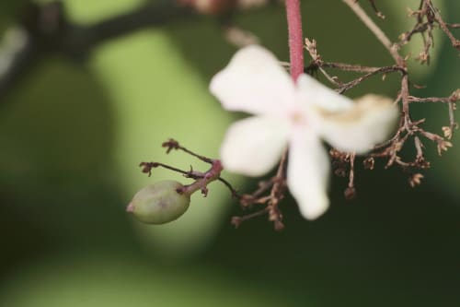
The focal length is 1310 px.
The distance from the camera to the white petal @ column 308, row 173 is one hundred ninety-four millimetres.
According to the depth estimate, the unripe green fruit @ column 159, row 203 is two hundred five millimetres from the camera.
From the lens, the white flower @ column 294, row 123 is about one hundred ninety-eight millimetres away.
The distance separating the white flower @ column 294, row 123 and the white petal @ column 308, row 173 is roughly nine millimetres.
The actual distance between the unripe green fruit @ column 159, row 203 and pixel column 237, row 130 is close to twenty millimetres.
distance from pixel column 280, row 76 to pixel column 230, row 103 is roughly eight millimetres
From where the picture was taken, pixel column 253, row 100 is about one hundred ninety-seven millimetres away.
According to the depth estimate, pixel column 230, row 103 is one hundred ninety-seven millimetres from the camera.
